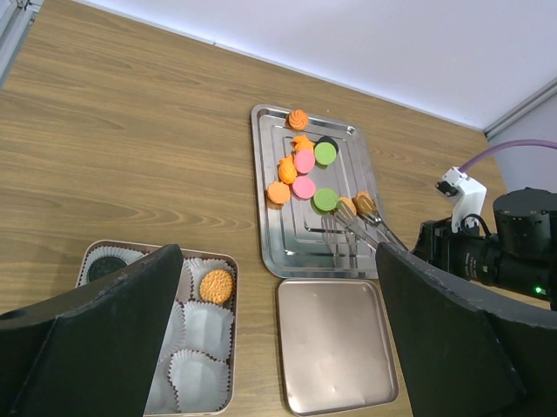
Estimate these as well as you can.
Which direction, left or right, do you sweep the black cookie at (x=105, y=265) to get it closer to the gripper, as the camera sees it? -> right
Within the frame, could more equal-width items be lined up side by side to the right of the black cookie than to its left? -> yes
